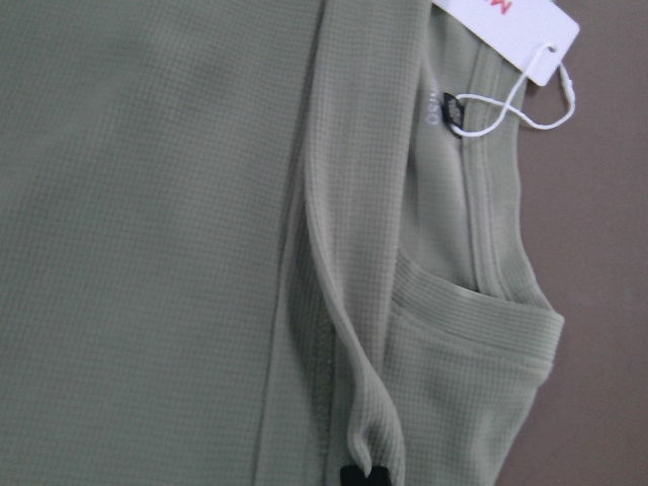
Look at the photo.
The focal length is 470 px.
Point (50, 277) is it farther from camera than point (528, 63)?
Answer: no
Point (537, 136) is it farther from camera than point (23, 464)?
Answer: yes
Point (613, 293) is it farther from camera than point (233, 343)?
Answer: yes
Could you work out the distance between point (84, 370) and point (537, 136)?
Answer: about 20.4 centimetres
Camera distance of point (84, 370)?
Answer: about 15.5 centimetres
